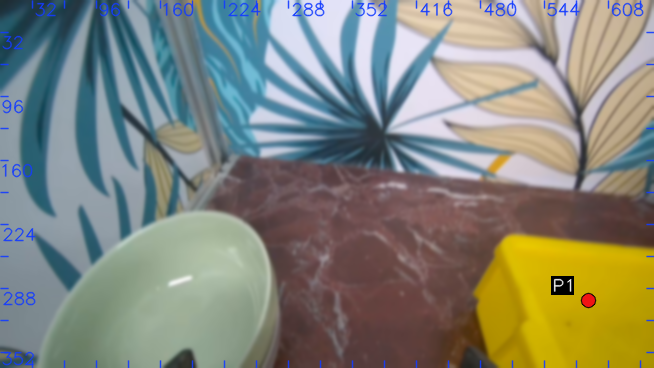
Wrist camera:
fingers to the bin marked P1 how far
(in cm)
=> Approximately 32.0 cm.
